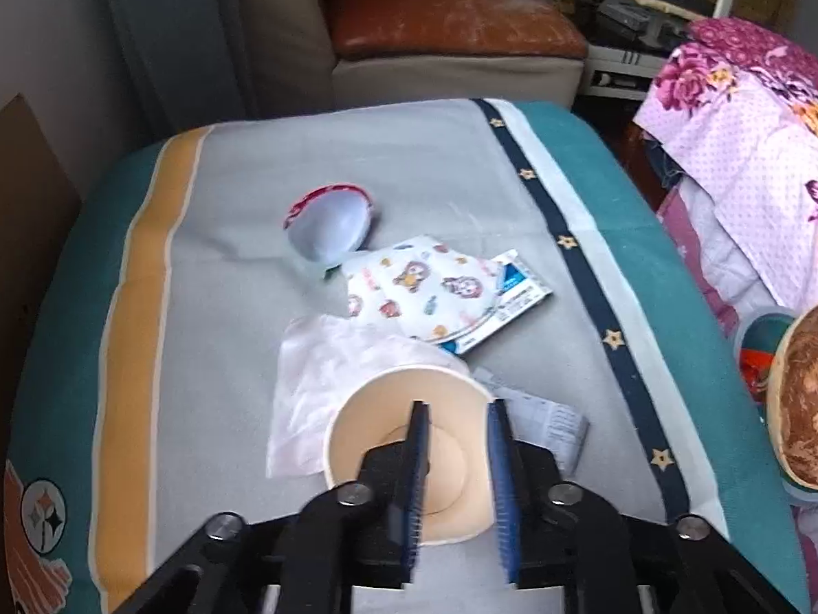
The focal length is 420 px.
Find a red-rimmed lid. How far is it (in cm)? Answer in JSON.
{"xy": [327, 226], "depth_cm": 29.5}
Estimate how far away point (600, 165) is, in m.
0.40
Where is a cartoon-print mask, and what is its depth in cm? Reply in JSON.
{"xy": [416, 289], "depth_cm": 27.4}
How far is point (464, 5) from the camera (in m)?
0.88
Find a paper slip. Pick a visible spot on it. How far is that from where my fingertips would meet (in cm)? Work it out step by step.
Where the fingertips would meet: pixel (453, 420), depth: about 13.1 cm
Paper slip: pixel (554, 428), depth: about 23.4 cm
Forward = object depth - fingertip depth = 23.4 - 13.1 = 10.3 cm
Right of the fingertips: about 5.9 cm
Down from the fingertips: about 3.3 cm
Straight-line distance = sqrt(forward^2 + right^2 + down^2) = sqrt(10.3^2 + 5.9^2 + 3.3^2) = 12.3 cm
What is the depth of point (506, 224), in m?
0.33
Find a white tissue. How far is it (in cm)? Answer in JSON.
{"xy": [307, 384], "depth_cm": 21.7}
